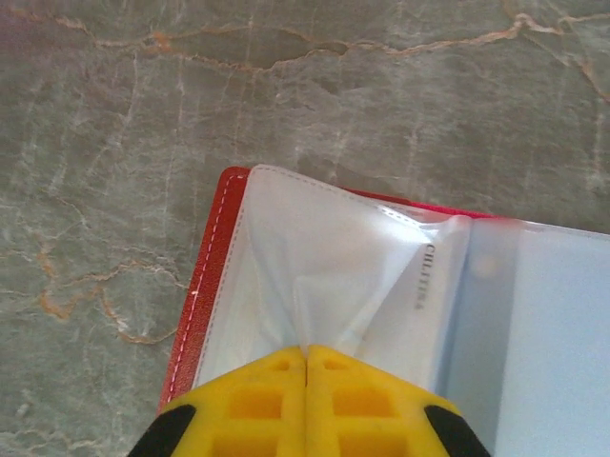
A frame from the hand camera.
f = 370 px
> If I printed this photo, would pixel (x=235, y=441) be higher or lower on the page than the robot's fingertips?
lower
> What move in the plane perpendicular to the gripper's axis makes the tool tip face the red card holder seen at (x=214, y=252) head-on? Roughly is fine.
0.03 metres left / 0.01 metres up
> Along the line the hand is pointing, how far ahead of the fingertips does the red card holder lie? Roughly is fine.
approximately 0.03 metres
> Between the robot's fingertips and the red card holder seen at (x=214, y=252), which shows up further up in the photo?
the red card holder seen at (x=214, y=252)
